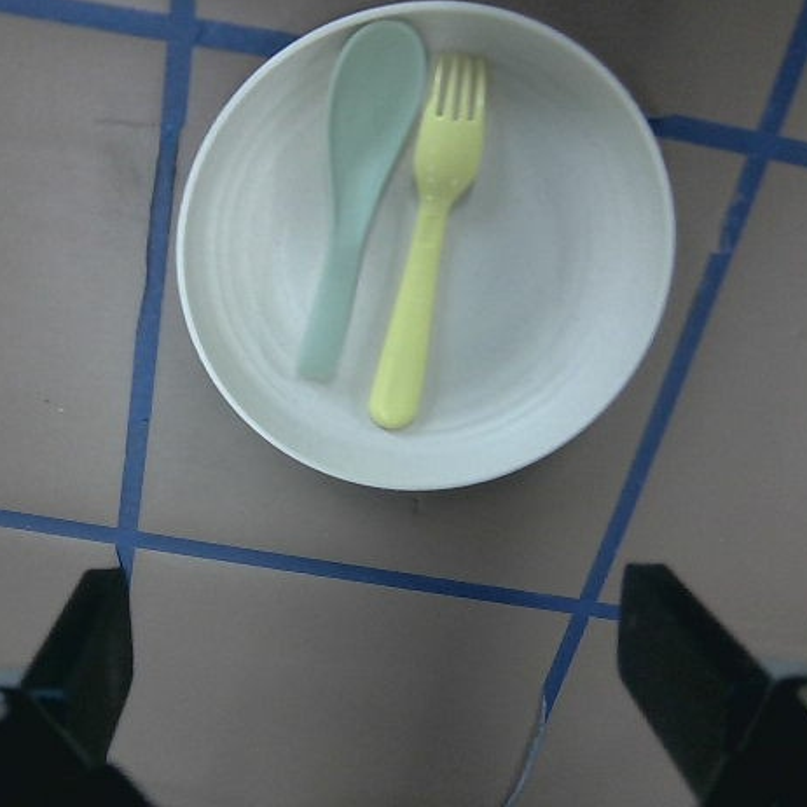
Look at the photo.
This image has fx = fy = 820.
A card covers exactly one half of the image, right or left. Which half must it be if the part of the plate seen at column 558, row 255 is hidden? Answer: right
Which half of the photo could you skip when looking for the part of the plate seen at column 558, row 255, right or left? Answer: left
